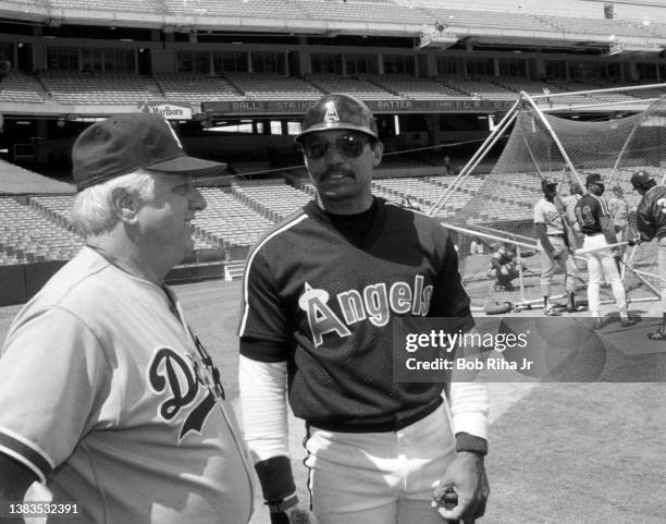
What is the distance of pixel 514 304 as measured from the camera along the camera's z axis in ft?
35.2

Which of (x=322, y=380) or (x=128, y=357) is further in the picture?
(x=322, y=380)

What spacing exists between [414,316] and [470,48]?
39.6 meters

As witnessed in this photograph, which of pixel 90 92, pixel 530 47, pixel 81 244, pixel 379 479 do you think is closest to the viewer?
pixel 379 479

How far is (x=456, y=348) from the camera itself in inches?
100

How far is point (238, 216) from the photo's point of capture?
82.9 ft

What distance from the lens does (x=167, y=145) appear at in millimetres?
1912

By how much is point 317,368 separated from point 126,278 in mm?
830

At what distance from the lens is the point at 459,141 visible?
1527 inches

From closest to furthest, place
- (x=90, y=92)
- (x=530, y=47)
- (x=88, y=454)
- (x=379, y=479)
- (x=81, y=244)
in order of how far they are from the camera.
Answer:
(x=88, y=454), (x=379, y=479), (x=81, y=244), (x=90, y=92), (x=530, y=47)

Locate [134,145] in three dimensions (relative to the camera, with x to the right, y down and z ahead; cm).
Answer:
(-52, -30, 183)

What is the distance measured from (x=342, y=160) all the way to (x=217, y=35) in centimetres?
3385

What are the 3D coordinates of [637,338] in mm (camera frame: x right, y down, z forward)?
(3379, 846, 7812)

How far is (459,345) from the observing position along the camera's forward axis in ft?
8.42

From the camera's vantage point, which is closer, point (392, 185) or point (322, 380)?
point (322, 380)

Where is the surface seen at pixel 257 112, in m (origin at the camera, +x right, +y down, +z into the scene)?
(-3.26, -6.43, 30.33)

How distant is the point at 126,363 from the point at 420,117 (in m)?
38.8

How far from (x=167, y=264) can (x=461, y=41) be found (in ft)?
128

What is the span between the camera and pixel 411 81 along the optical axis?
123 ft

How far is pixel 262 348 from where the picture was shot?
2369 millimetres

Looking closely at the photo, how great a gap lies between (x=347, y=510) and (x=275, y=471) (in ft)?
0.89

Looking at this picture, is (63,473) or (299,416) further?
(299,416)

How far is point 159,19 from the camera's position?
99.9ft
